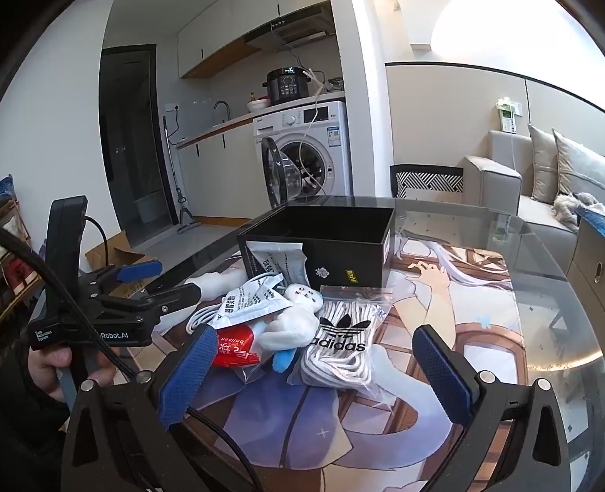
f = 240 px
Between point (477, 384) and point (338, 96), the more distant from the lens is point (338, 96).
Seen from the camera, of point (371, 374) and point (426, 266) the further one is point (426, 266).
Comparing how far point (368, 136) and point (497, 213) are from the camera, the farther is point (368, 136).
